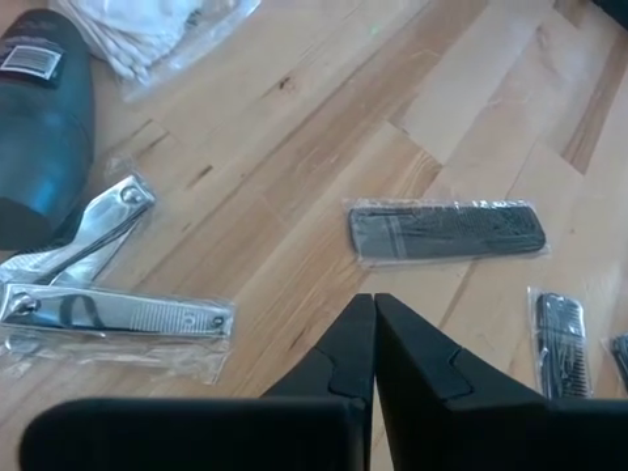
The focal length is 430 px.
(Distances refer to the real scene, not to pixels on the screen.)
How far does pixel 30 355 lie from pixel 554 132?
1.083 feet

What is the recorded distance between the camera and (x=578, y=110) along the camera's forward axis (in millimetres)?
315

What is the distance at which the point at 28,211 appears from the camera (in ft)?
0.481

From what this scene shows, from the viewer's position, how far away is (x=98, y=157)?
0.642 feet

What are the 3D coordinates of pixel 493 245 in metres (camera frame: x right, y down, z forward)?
(0.104, 0.006, 0.239)

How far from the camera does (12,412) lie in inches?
5.96

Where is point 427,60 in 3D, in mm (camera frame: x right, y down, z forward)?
(78, -119, 285)

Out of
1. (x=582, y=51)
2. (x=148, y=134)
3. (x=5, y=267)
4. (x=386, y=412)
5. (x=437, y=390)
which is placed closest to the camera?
(x=437, y=390)

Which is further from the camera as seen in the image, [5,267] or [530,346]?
[530,346]

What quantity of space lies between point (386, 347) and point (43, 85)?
160 mm

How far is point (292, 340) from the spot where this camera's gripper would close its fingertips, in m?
0.087

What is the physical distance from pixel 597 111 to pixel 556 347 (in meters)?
0.208

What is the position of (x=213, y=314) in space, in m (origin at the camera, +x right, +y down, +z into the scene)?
(-0.041, 0.033, 0.179)

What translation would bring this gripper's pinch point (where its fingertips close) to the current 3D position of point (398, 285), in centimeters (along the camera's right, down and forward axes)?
(2.6, 0.5, 10.4)

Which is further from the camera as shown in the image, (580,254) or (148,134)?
(580,254)

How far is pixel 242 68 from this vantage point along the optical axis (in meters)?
0.238

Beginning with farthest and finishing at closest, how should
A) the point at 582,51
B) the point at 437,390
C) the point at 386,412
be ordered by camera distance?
the point at 582,51 > the point at 386,412 > the point at 437,390

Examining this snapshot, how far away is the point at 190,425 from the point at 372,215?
0.195 m

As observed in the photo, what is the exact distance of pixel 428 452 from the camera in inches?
2.46

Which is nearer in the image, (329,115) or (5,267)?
(5,267)

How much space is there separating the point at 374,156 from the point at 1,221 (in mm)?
172

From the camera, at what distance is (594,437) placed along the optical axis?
0.033 metres

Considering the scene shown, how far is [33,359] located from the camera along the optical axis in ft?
0.522

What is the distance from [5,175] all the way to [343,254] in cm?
13.6

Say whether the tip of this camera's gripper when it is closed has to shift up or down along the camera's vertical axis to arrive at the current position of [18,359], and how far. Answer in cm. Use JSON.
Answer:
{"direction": "down", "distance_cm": 2.5}

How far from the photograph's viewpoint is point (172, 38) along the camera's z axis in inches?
8.63

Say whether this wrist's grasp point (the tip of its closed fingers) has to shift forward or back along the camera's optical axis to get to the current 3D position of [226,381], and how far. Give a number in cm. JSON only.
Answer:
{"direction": "forward", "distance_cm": 6.5}
